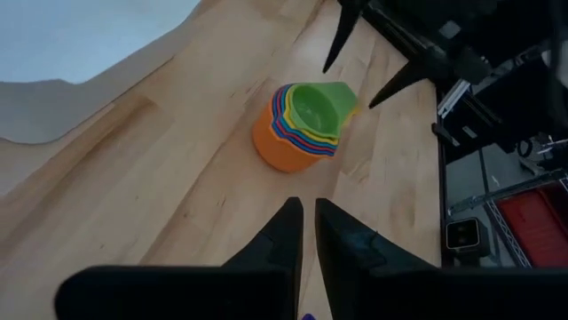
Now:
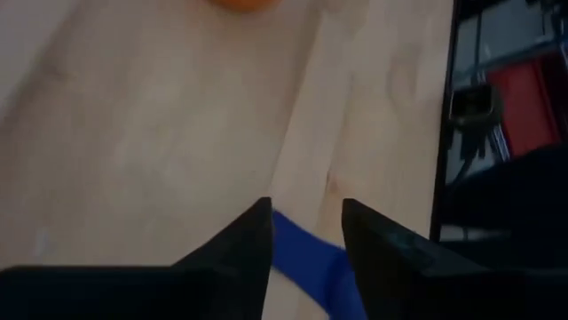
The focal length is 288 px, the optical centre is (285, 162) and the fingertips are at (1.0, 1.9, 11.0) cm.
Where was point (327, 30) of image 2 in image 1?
[342, 183]
